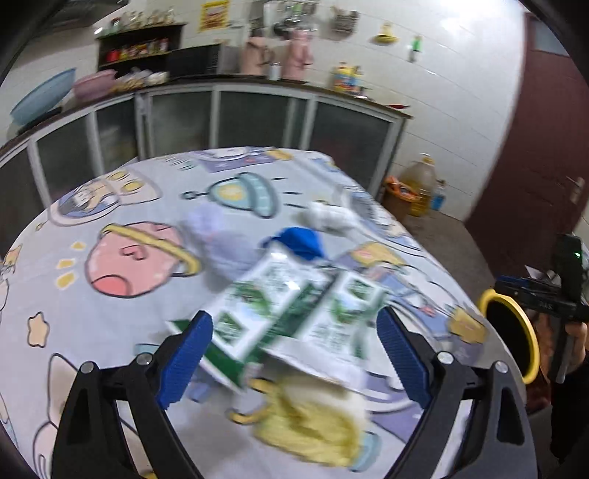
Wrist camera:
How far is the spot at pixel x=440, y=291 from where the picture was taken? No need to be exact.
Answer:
0.30 m
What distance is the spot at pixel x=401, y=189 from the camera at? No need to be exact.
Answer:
1.36 m
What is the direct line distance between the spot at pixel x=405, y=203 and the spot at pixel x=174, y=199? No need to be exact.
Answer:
1.32 m
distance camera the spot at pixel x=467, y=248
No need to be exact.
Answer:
1.48 m
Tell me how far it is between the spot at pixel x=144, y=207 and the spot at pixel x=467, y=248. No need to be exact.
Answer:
2.04 m
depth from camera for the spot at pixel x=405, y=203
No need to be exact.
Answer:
1.29 m
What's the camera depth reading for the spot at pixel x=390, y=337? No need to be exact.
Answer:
0.10 m
